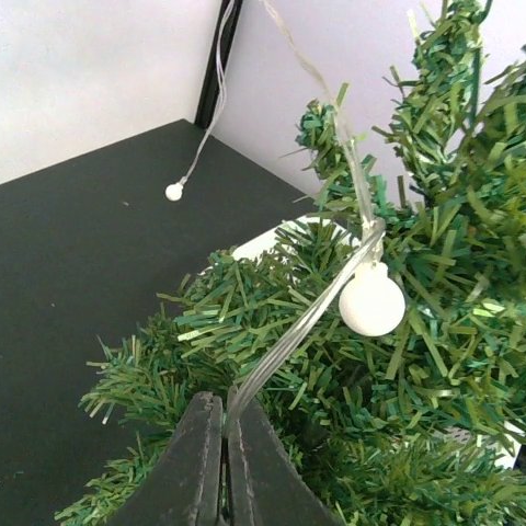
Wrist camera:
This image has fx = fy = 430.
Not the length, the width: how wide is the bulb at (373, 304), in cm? 1.5 cm
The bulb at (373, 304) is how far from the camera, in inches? 4.1 in
